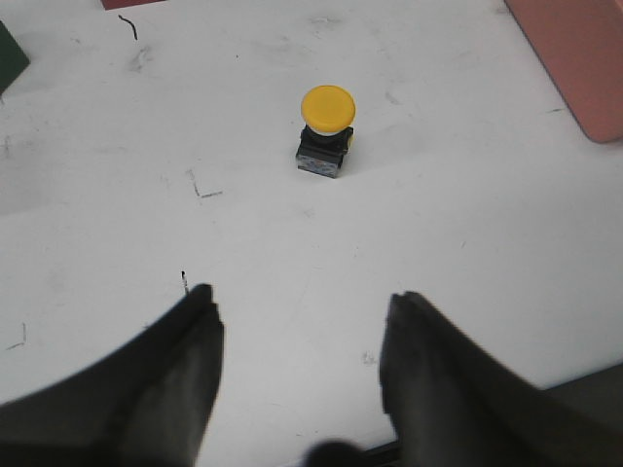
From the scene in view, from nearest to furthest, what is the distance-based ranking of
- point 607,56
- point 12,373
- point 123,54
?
point 12,373 < point 607,56 < point 123,54

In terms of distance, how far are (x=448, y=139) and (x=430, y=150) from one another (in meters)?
0.02

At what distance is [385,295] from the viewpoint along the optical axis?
1.161 ft

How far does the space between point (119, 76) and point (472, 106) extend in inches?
12.30

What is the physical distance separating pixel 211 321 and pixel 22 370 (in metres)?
0.29

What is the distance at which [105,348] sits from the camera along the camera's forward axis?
33.1cm

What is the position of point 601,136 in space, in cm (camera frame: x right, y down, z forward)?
(24.2, -6.3, 40.3)

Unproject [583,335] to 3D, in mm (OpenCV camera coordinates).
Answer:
(196, 89, 348)

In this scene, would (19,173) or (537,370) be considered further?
(19,173)

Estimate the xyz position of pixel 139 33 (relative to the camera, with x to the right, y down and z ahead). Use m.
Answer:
(-0.159, -0.164, 0.442)

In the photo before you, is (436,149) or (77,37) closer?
(436,149)

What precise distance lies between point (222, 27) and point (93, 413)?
0.44 m

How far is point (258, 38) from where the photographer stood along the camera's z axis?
446 mm

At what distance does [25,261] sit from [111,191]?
3.07 inches

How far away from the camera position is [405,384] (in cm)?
10.2

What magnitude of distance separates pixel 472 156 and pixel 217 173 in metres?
0.21

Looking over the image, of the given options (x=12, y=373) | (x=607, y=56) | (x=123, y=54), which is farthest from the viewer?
(x=123, y=54)

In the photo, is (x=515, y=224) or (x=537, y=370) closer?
(x=537, y=370)

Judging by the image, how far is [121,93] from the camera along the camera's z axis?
41.6 cm

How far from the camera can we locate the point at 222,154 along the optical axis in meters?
0.40

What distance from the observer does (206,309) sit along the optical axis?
0.10 m

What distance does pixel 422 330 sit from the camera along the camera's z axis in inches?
3.81

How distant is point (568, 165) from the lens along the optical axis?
15.92 inches
